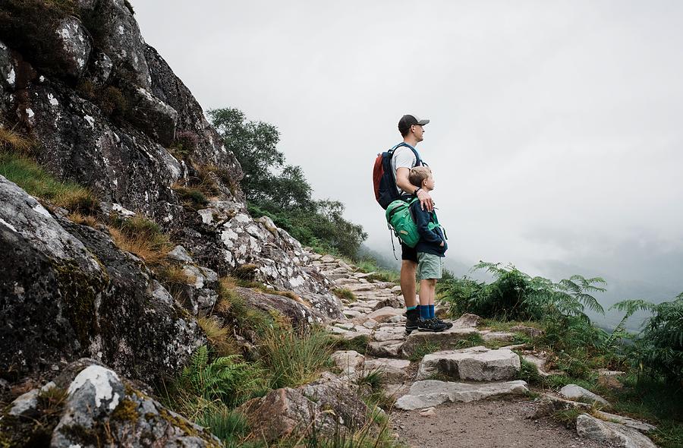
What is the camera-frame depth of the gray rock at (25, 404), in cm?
187.1
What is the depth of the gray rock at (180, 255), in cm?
540.6
